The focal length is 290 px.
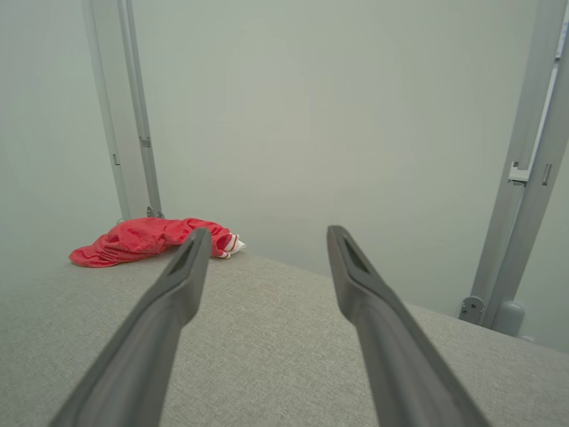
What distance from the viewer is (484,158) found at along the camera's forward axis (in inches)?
20.50

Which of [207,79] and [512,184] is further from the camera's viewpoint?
[207,79]

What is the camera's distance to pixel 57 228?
771mm

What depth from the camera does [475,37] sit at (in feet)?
1.57

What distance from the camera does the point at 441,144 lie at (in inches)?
21.48

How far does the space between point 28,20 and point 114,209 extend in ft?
1.79

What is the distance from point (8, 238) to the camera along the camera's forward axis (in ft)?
2.21

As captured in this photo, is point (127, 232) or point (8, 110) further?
point (8, 110)

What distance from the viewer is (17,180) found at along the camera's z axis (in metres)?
0.67

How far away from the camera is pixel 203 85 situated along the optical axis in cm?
77.7

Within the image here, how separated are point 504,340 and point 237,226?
660mm

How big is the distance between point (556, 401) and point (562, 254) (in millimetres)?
375

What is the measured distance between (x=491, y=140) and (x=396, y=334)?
56.2cm

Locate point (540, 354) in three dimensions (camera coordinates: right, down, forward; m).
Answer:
(0.253, 0.139, 0.299)

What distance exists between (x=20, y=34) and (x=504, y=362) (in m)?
1.07

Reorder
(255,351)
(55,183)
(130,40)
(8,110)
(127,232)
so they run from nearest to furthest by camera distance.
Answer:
(255,351), (127,232), (8,110), (55,183), (130,40)

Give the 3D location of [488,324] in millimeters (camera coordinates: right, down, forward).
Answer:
(398, 218, 597)

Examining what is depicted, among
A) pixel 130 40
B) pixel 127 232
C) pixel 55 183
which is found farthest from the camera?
pixel 130 40

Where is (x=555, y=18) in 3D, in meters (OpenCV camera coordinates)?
(0.395, -0.284, 0.431)

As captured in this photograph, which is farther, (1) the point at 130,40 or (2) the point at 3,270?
(1) the point at 130,40

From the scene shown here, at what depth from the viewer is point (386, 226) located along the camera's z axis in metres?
0.64

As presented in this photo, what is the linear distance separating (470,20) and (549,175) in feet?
0.91

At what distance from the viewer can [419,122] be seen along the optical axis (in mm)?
553
